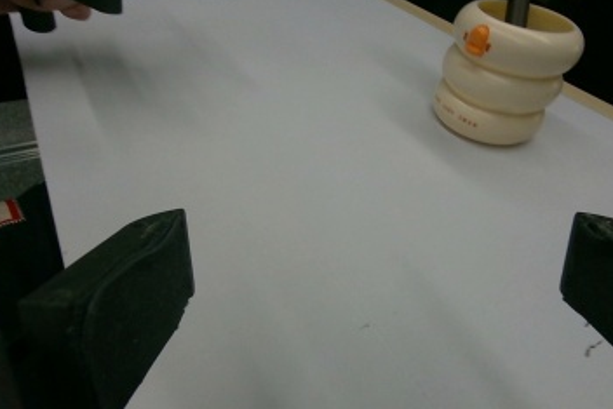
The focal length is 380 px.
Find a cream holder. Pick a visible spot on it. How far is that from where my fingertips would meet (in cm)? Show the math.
Where the fingertips would meet: at (372, 221), depth ~ 11.2 cm
Cream holder: at (507, 60), depth ~ 28.2 cm
Ahead = object depth - fingertip depth = 28.2 - 11.2 = 17.0 cm
Right of the fingertips ~ 11.5 cm
Down from the fingertips ~ -11.1 cm
Distance = sqrt(ahead**2 + right**2 + down**2) = sqrt(17.0**2 + 11.5**2 + (-11.1)**2) = 23.3 cm
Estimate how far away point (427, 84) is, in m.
0.415
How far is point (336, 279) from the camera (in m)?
0.218
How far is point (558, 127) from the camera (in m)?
0.379
